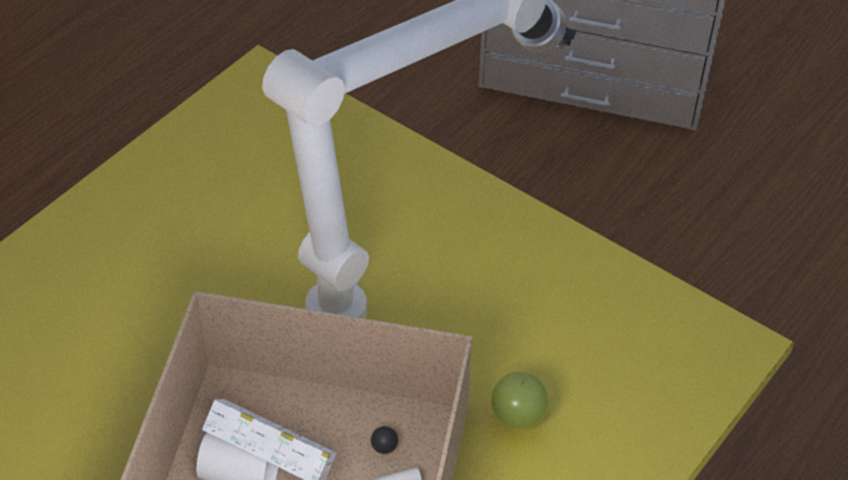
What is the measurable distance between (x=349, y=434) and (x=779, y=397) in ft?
4.295

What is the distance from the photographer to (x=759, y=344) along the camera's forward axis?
220.8cm

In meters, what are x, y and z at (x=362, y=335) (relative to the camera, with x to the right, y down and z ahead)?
(-0.087, 0.135, 2.035)

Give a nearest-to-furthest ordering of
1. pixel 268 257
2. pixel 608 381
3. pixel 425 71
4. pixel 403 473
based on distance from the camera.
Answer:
pixel 403 473 → pixel 608 381 → pixel 268 257 → pixel 425 71

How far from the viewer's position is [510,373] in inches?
82.09

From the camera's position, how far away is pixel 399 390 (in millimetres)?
2118

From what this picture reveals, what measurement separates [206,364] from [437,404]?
35.1cm

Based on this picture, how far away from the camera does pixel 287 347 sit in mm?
2092

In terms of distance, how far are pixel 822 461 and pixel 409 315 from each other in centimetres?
116.2

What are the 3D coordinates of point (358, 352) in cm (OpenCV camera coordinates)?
(-9.4, 16.1, 206.7)

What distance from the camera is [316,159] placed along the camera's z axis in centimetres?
191.5

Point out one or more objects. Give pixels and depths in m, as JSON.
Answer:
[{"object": "ball", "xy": [384, 440], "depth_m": 2.037}]

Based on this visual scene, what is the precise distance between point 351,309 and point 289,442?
337 mm

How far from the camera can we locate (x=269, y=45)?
3.794m

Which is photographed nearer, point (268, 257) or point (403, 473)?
point (403, 473)

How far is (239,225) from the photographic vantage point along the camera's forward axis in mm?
2355

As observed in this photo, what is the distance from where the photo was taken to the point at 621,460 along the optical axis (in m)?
2.066

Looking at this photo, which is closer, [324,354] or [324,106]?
[324,106]
